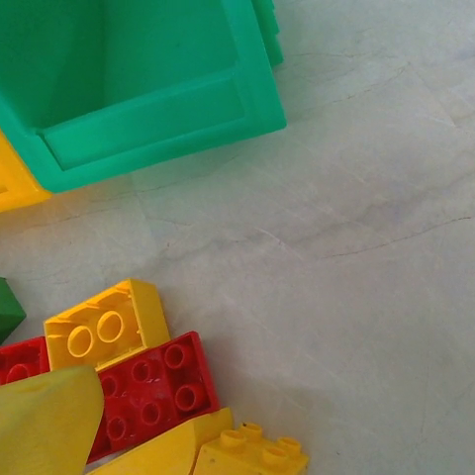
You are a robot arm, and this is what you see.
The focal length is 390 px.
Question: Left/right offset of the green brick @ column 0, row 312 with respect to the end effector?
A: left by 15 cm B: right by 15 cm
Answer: A

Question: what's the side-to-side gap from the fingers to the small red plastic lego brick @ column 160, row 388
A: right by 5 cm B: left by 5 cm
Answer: B

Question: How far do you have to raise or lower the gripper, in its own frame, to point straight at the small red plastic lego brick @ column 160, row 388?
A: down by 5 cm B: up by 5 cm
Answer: A

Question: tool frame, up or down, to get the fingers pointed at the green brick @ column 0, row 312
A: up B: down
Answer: B

